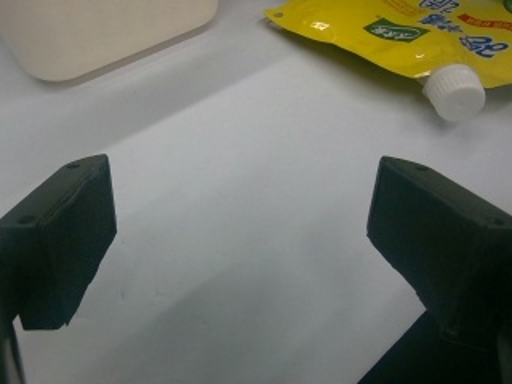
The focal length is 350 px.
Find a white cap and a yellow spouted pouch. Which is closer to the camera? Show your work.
White cap: at (453, 88), depth ≈ 15.5 cm
Yellow spouted pouch: at (464, 44), depth ≈ 19.4 cm
Depths: 15.5 < 19.4
Closer to the camera: white cap
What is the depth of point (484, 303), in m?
0.07
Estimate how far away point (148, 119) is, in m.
0.18
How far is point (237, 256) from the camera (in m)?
0.13
